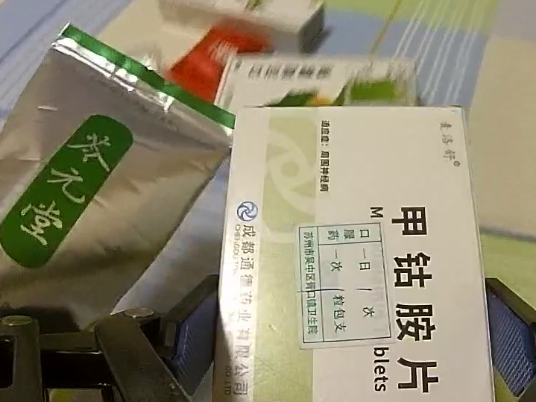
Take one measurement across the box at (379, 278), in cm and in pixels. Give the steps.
Actual size ≈ 6.1 cm
Edges: (221, 274), (482, 282)
Size in pixels = √((482 - 221)² + (282 - 274)²) = 261 px
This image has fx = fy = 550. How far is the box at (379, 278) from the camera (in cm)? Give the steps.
Depth = focal length · actual size / size in pixels = 550 · 6.1 / 261 = 12.9 cm
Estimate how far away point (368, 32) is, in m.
0.39
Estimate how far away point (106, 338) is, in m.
0.08
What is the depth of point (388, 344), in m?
0.12
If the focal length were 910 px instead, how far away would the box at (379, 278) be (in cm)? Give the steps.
Depth = focal length · actual size / size in pixels = 910 · 6.1 / 261 = 21.3 cm
